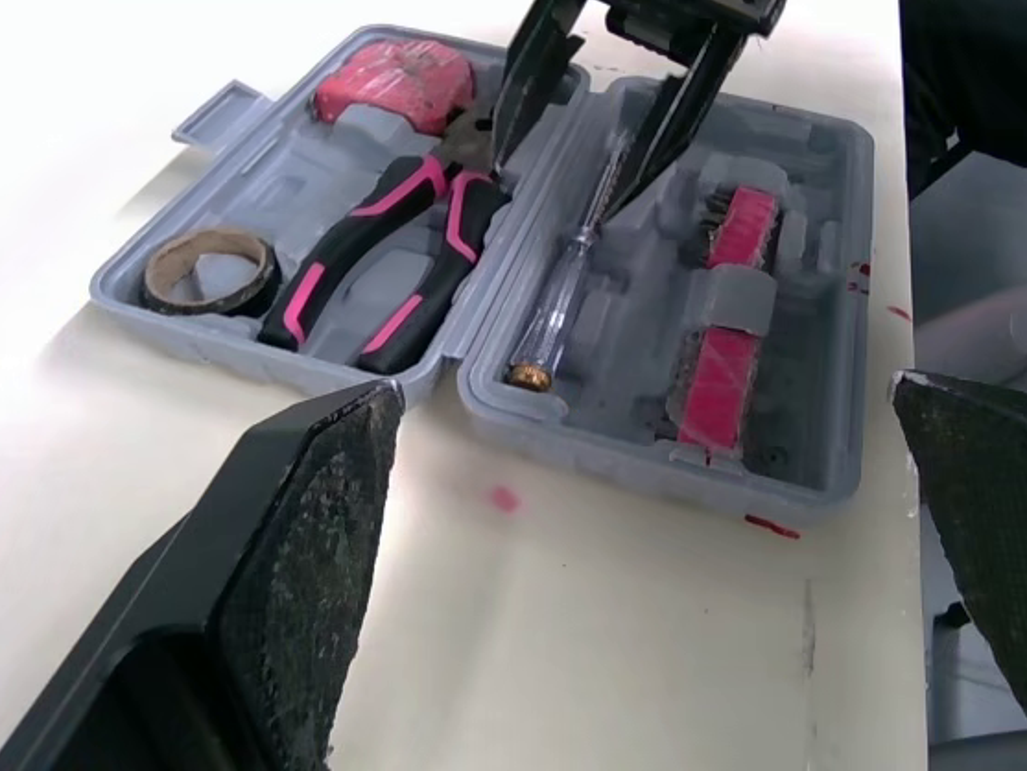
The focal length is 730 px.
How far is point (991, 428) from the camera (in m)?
0.080
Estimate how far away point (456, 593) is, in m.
0.187
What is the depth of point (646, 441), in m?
0.217
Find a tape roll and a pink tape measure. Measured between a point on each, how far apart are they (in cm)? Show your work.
Tape roll: pixel (209, 272), depth: about 23.7 cm
Pink tape measure: pixel (399, 80), depth: about 31.2 cm
Offset in the image plane: about 9.9 cm
Depth offset = 31.2 - 23.7 = 7.5 cm
Distance = sqrt(offset in the image plane^2 + depth offset^2) = sqrt(9.9^2 + 7.5^2) = 12.4 cm
